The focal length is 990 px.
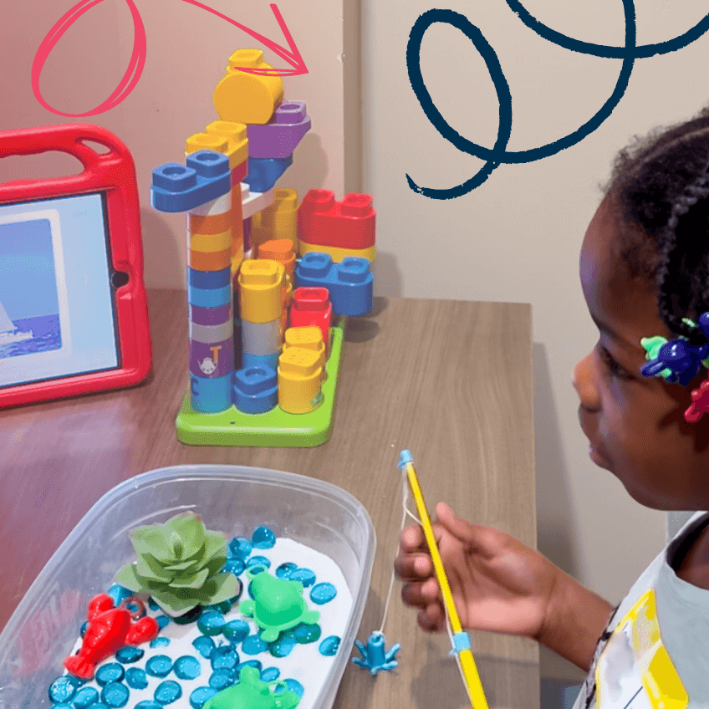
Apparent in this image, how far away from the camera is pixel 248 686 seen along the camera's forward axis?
0.56 metres

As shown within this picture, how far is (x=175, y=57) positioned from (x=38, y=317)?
325 millimetres

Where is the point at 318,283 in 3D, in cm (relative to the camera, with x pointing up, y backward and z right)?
(7, -94, -3)

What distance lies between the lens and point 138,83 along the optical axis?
1.02 m

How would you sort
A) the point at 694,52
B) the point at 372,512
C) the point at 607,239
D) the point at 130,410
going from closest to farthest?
the point at 607,239 < the point at 372,512 < the point at 130,410 < the point at 694,52

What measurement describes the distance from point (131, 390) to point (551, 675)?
728mm

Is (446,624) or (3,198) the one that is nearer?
(446,624)

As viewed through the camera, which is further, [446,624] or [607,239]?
[446,624]

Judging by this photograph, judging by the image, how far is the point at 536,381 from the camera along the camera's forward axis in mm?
1225

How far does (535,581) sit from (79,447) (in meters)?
0.39

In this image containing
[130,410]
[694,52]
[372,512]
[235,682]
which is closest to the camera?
[235,682]

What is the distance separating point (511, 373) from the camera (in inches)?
36.2

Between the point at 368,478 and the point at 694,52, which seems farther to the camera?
the point at 694,52

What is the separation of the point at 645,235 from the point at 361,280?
1.83 feet

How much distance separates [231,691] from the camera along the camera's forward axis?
22.0 inches

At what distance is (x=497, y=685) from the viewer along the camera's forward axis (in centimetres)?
59

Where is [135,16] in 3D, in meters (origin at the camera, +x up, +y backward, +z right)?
(0.34, -1.00, -0.22)

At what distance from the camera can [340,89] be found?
1.01 m

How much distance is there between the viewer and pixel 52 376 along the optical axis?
87cm

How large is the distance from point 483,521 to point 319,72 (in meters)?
0.51

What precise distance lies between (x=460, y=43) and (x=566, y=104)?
0.44 feet

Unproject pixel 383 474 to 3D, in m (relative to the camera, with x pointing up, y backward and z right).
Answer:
(-0.09, -0.77, 0.02)

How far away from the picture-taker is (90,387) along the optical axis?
0.88 meters
